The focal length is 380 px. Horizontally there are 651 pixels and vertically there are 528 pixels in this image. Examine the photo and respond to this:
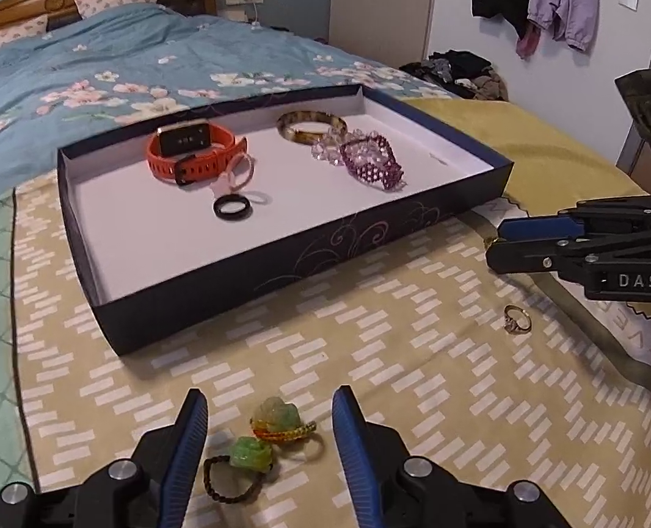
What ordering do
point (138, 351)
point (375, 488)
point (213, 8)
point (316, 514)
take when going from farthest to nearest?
point (213, 8) → point (138, 351) → point (316, 514) → point (375, 488)

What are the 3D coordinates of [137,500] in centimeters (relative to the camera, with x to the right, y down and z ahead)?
(-3.8, 5.0, 6.0)

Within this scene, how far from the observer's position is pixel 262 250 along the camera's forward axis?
155 mm

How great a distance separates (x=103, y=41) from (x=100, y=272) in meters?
1.626

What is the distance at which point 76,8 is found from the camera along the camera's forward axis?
1.286 meters

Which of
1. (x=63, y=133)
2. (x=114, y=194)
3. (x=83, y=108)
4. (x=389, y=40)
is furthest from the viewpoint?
(x=389, y=40)

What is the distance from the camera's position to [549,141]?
1.411ft

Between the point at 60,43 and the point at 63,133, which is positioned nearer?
the point at 63,133

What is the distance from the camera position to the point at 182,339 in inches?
5.95

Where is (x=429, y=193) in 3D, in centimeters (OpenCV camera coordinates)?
(6.0, -4.1, 20.9)

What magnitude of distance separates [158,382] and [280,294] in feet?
0.231

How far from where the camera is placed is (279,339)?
0.158m

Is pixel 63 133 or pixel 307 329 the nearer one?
pixel 307 329

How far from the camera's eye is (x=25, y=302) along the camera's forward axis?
0.151 m

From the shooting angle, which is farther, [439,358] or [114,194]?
[114,194]

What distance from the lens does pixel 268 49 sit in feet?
3.375

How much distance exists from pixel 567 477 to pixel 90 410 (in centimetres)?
20.5

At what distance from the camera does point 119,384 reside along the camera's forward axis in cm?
13.0

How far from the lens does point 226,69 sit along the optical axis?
0.850 m

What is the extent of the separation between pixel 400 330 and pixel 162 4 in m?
2.190

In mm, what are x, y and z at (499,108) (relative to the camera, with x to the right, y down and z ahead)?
(275, -243, 505)

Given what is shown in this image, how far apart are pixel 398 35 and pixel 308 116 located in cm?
204.9
